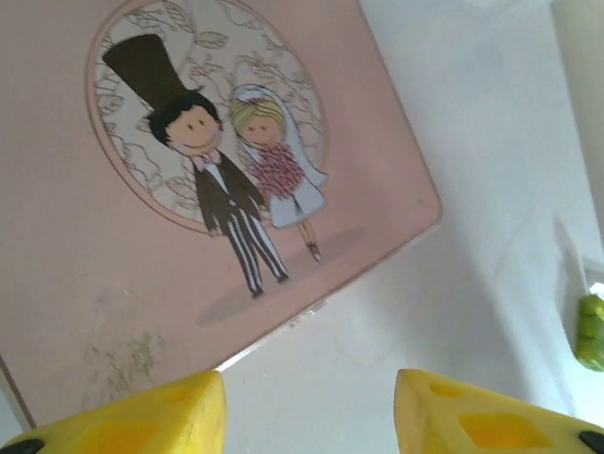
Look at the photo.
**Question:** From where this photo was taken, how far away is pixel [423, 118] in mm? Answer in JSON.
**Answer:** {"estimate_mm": 428}

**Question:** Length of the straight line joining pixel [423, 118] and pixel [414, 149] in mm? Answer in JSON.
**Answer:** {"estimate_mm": 176}

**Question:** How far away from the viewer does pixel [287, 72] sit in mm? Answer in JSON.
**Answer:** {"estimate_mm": 221}

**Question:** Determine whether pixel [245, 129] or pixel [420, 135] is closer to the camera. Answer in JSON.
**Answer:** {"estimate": "pixel [245, 129]"}

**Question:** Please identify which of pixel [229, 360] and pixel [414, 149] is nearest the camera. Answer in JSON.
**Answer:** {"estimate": "pixel [229, 360]"}

